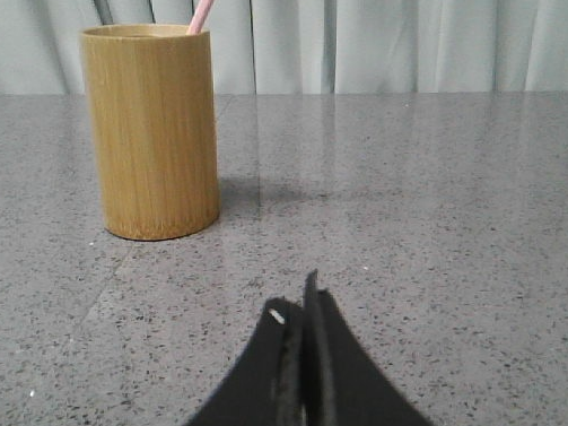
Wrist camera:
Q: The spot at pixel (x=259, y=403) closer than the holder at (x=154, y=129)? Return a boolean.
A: true
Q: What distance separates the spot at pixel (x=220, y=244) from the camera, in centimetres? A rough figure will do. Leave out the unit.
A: 36
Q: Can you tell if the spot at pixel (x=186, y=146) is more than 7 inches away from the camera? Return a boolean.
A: true
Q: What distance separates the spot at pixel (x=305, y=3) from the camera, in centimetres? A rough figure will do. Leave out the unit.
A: 71
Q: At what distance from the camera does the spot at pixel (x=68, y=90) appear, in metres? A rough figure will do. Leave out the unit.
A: 0.78
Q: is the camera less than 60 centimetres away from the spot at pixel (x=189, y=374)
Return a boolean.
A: true
